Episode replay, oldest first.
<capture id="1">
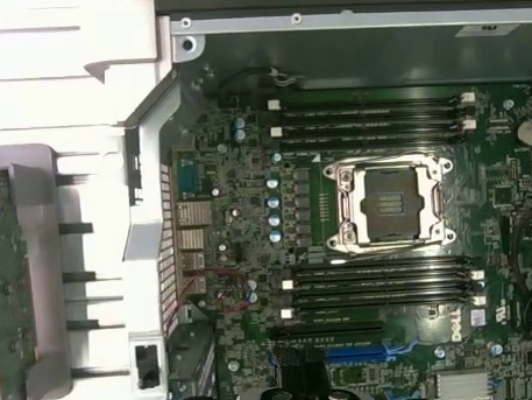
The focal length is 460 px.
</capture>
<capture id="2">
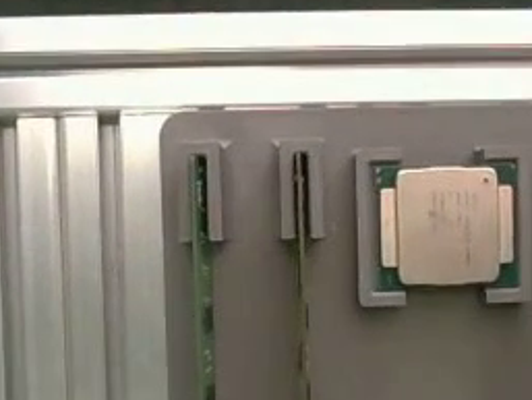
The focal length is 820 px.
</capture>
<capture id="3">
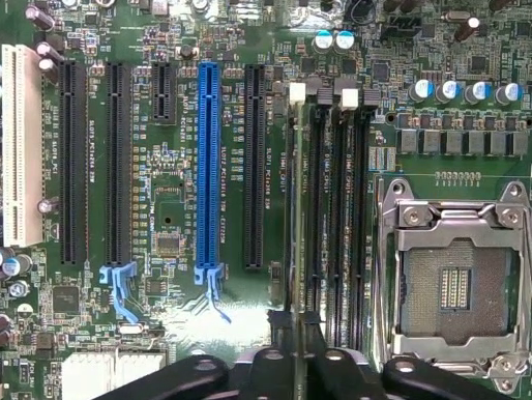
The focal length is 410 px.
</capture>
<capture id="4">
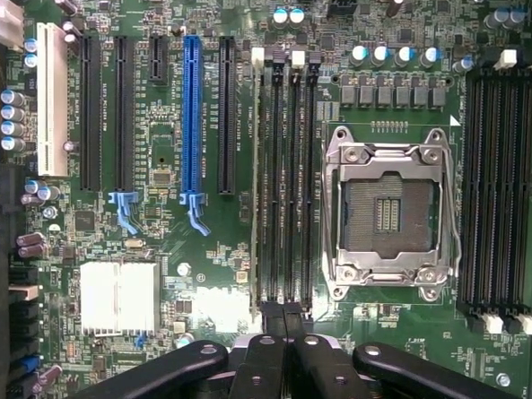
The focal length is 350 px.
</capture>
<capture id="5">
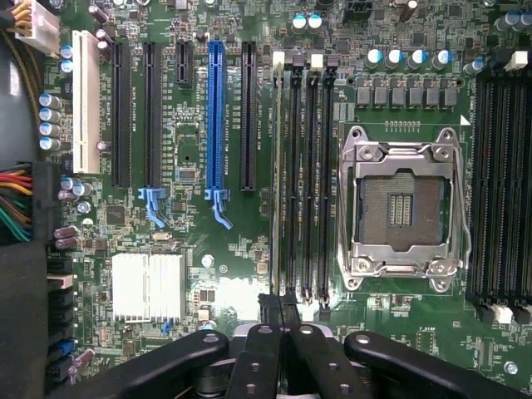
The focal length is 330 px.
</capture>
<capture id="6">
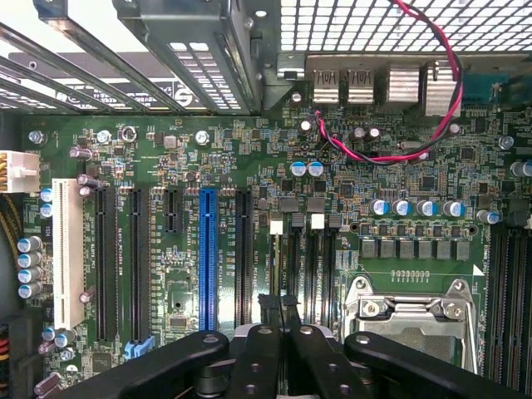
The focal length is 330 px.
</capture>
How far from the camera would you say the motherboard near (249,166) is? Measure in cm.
18.9
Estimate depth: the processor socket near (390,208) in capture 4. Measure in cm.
20.9
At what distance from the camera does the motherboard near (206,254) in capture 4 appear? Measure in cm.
21.4
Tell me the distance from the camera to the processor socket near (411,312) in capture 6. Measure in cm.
18.2
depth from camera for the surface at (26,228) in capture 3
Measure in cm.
17.8
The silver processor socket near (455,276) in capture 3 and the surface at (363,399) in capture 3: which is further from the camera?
silver processor socket near (455,276) in capture 3
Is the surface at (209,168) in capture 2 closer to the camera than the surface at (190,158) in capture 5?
No
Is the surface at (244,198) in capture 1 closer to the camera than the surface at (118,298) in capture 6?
No
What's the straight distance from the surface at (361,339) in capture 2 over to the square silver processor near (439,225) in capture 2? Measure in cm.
5.3
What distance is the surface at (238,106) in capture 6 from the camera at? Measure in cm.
17.0
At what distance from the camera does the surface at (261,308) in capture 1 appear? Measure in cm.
35.9
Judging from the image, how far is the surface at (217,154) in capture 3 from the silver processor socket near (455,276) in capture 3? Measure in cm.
12.4
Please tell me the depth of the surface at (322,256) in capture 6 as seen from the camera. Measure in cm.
18.8
